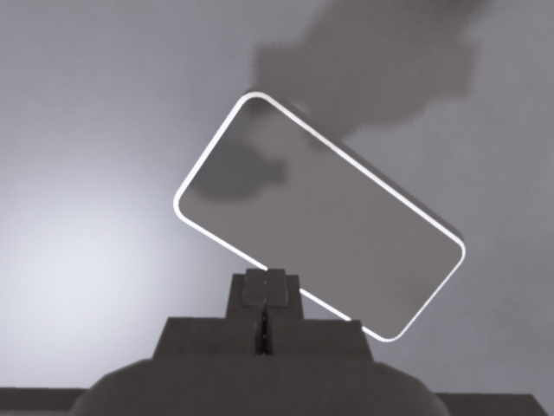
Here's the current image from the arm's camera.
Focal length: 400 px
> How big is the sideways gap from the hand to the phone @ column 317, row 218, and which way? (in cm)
Best guess: 2.6 centimetres to the right.
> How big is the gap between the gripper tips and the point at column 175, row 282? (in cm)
It's 11.4 centimetres.
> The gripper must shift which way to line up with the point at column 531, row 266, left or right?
Looks like right.
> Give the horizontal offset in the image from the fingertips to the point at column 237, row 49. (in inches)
My estimate is 0.5 inches to the left.
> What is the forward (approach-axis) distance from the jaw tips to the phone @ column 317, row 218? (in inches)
Approx. 3.7 inches.
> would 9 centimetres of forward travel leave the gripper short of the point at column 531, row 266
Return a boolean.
True
